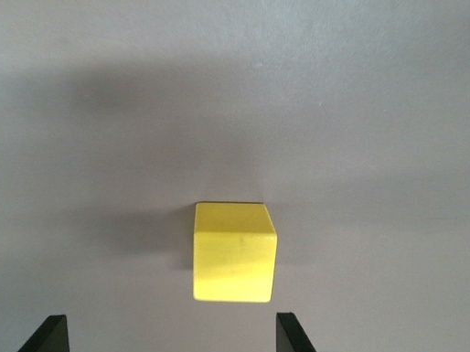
How much is the width of the yellow block?
A) 2.4 centimetres
B) 9.5 centimetres
C) 4.7 centimetres
Answer:
C
camera to the yellow block distance pls
A) 9.8 centimetres
B) 20.6 centimetres
Answer:
B
